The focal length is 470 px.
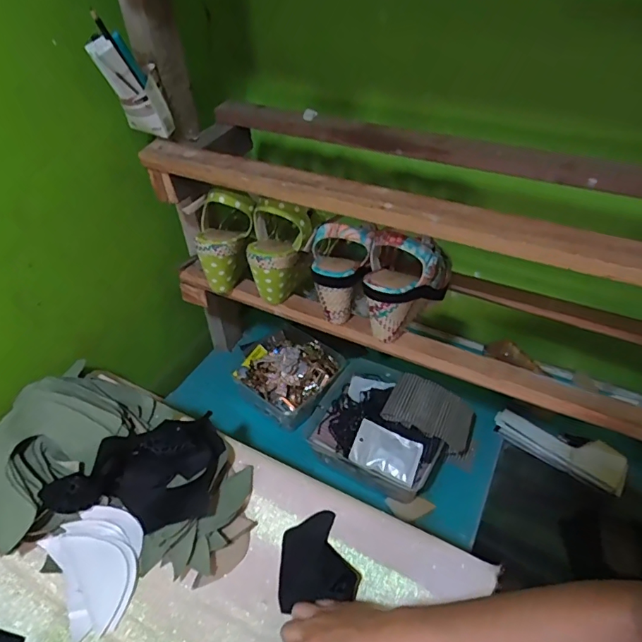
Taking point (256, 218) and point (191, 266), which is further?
point (191, 266)

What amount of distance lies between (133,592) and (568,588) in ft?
1.422

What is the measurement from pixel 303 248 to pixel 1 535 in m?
0.477

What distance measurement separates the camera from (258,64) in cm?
82.2

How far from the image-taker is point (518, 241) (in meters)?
0.445

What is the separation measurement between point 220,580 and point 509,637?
30.2 centimetres

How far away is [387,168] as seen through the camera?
2.588ft

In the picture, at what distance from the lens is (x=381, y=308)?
562 mm

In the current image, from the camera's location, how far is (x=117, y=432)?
1.944ft

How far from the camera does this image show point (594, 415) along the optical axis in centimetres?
53.1

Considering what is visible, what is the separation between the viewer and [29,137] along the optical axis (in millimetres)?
606

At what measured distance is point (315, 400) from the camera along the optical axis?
795 mm

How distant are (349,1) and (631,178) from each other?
1.706 ft

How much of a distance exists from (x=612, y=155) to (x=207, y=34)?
65.5 cm

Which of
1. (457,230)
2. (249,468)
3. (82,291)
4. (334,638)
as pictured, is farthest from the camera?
(82,291)

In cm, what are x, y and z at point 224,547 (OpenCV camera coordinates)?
(-10.9, 25.7, 53.5)

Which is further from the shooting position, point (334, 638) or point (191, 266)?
point (191, 266)

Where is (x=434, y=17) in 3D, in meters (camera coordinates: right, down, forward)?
(0.194, -0.519, 0.808)

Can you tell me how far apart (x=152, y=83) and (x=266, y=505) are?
1.792 ft

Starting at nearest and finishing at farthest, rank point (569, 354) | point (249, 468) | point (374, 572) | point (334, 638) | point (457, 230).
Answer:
point (334, 638) < point (457, 230) < point (374, 572) < point (249, 468) < point (569, 354)

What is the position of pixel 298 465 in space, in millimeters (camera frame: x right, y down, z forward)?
(-36, 235, 769)

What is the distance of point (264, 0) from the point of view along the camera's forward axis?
79.3 cm

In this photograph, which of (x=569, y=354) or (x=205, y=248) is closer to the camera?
(x=205, y=248)
